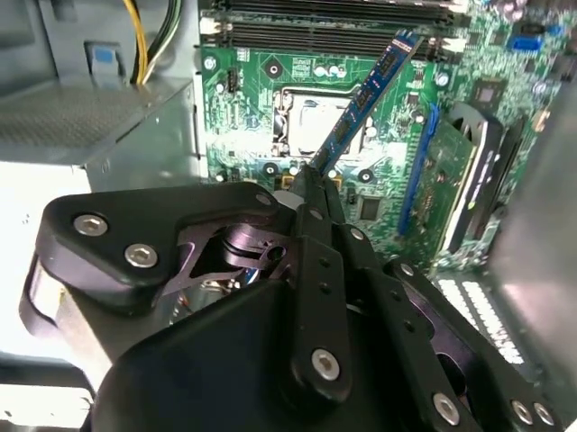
estimated depth of the processor socket at [311, 122]	253 mm
distance camera to pixel [27, 227]	142 mm
pixel [399, 193] to pixel [267, 178] straight line	107 mm
